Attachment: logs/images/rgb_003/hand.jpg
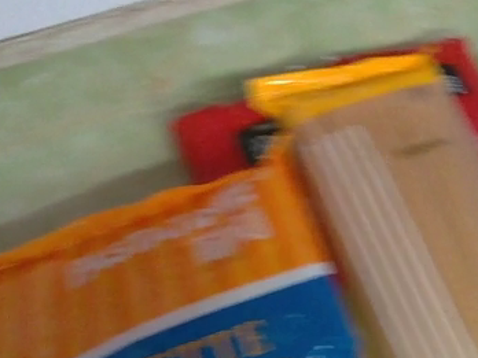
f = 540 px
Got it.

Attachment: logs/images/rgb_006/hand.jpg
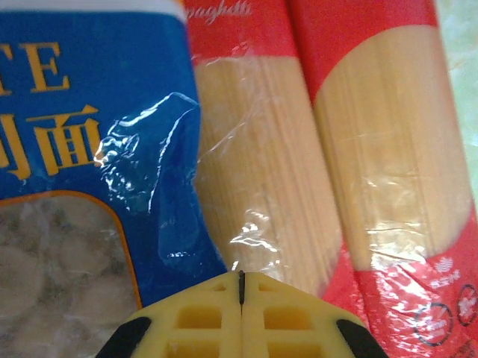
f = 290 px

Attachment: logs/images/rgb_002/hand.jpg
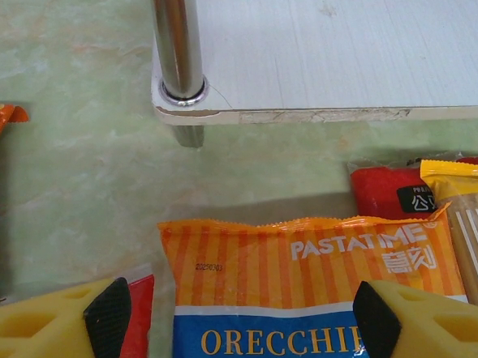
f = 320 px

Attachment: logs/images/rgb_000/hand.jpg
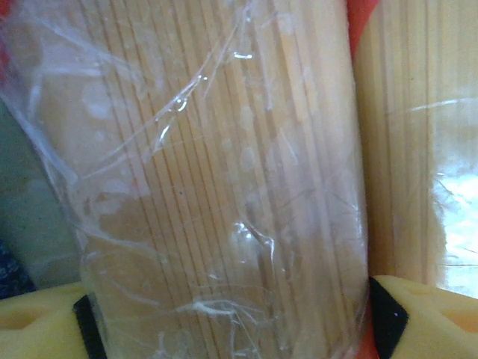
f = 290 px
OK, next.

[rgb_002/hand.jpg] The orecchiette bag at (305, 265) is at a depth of 190 mm.
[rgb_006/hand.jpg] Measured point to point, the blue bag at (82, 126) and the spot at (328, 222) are 105 mm apart.
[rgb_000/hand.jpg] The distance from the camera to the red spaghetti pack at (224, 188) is 58 mm.
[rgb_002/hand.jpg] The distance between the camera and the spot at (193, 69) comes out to 180 mm.
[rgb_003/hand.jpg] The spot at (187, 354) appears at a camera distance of 179 mm.
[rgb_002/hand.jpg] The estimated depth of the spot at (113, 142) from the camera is 256 mm.
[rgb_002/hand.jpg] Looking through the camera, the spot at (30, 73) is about 275 mm away.
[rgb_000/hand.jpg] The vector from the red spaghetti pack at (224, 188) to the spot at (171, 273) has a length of 21 mm.
